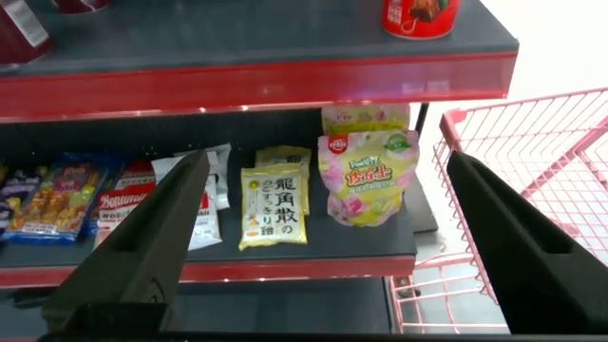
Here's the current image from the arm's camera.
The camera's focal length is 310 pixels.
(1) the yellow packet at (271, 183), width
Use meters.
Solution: That'd be about 0.119 m.
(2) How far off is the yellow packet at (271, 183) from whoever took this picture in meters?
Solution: Approximately 0.673 m.
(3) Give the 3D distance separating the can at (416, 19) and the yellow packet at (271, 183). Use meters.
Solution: Roughly 0.466 m in a straight line.
